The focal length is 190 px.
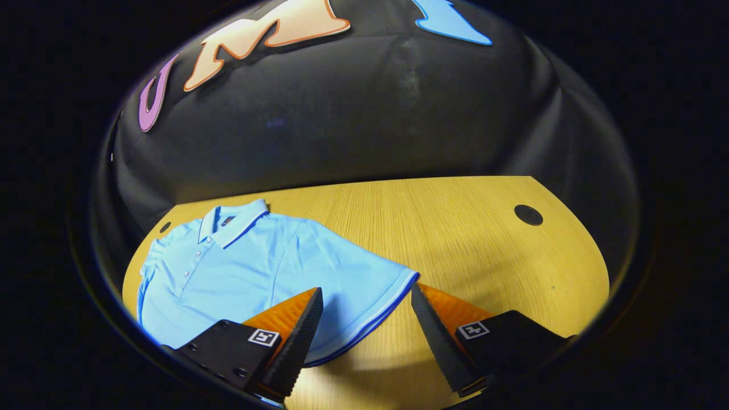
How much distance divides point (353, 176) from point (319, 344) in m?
0.305

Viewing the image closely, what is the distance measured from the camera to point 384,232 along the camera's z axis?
204 mm

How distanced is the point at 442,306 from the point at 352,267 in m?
0.097

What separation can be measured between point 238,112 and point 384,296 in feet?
1.281

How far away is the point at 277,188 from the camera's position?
35.0 cm

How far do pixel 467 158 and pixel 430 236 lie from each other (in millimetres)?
243

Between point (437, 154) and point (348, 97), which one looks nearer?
point (348, 97)

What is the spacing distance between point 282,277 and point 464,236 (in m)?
0.206

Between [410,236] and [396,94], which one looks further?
[396,94]

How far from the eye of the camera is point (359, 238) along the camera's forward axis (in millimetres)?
201

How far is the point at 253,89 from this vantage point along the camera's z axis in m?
0.204

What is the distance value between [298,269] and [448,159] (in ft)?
1.085

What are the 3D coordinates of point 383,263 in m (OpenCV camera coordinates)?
(0.017, 0.058, 0.166)

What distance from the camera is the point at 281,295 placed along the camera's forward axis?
148 millimetres

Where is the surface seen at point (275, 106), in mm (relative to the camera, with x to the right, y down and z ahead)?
(-152, -200, 237)

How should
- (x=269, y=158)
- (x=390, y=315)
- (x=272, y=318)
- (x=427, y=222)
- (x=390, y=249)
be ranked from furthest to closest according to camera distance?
(x=269, y=158) > (x=427, y=222) > (x=390, y=249) > (x=390, y=315) > (x=272, y=318)

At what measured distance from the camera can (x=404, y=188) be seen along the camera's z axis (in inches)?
10.97

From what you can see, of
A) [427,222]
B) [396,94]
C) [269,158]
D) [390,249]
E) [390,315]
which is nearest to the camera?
[390,315]

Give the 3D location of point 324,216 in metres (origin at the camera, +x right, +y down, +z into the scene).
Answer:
(-0.055, 0.010, 0.242)

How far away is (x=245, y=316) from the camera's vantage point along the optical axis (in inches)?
4.61

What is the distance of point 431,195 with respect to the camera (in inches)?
10.07

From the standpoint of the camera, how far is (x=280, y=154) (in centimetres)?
30.0

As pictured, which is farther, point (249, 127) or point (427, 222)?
point (249, 127)
